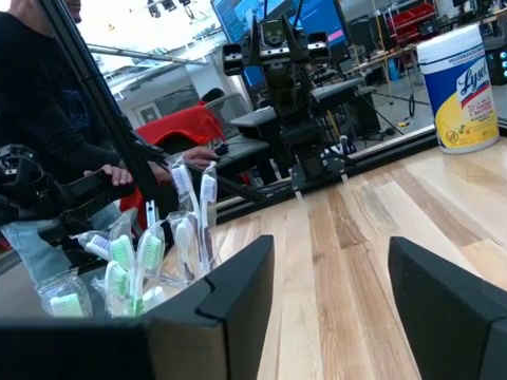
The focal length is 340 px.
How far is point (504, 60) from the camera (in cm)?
444.6
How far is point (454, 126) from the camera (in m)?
0.630
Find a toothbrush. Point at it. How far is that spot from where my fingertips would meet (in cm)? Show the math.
Where the fingertips would meet: at (332, 250), depth ≈ 10.9 cm
Toothbrush: at (121, 244), depth ≈ 30.1 cm
Forward = object depth - fingertip depth = 30.1 - 10.9 = 19.2 cm
Right of the fingertips ≈ -16.6 cm
Down from the fingertips ≈ 2.8 cm
Total distance = √(forward² + right² + down²) = √(19.2² + (-16.6)² + 2.8²) = 25.5 cm
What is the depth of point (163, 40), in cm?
500.3
